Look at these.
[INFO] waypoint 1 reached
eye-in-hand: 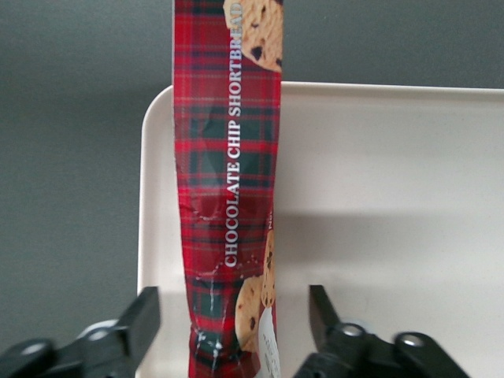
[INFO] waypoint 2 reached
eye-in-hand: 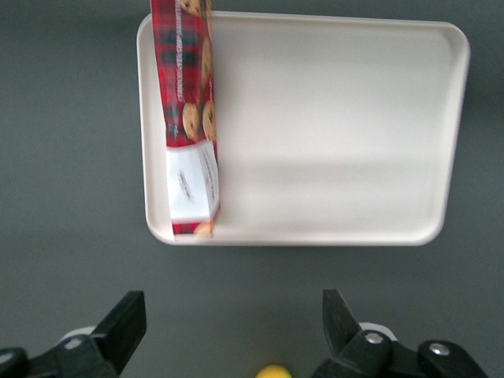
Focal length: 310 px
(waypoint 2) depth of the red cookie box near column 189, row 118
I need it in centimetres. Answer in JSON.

{"value_cm": 29.7}

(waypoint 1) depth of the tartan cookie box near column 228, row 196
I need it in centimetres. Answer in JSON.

{"value_cm": 11.6}

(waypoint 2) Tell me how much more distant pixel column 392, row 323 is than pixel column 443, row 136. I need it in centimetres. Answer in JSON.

{"value_cm": 5.8}

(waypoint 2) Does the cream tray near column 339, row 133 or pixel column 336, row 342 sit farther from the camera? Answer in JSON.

{"value": "cream tray near column 339, row 133"}

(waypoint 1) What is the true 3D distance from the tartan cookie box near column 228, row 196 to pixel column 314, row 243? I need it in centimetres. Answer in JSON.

{"value_cm": 8.2}

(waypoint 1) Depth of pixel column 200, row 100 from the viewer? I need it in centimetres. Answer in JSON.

{"value_cm": 11.5}

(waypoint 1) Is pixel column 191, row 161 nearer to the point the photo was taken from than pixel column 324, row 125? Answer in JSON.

{"value": true}

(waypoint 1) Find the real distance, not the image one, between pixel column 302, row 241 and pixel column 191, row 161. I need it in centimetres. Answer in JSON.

{"value_cm": 9.0}

